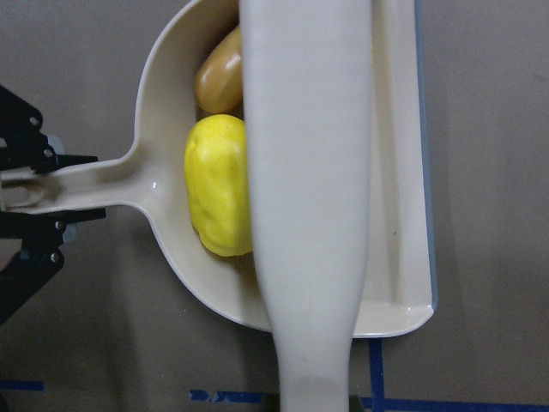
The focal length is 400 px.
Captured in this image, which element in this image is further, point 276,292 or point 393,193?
point 393,193

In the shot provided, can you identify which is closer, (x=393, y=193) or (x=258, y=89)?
(x=258, y=89)

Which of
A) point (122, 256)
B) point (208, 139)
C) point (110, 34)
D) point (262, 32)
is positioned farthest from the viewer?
point (122, 256)

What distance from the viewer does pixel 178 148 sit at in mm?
276

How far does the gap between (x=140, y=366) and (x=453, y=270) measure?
26.6cm

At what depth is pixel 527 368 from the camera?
0.277m

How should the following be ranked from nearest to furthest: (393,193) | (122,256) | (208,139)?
(208,139) < (393,193) < (122,256)

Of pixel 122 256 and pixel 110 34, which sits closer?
pixel 110 34

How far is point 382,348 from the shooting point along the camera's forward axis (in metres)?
0.295

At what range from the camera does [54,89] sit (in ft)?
1.019

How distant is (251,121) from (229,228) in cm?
12.0

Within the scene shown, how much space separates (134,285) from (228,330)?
0.284 ft

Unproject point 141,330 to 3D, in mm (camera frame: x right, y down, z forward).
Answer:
(-113, 106, 334)

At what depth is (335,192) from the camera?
0.442 ft

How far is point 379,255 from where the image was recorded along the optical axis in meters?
0.282

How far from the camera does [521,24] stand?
0.239 metres

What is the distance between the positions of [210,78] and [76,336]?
25.6cm

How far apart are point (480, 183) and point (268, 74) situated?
190 millimetres

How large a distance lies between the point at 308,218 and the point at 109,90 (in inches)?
9.22

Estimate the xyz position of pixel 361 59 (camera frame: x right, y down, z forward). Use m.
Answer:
(0.029, -0.049, 0.133)

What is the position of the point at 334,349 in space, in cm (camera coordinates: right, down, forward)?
(2.1, 5.1, 14.0)

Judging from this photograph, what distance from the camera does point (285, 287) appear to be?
0.140 m

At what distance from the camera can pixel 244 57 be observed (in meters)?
0.138
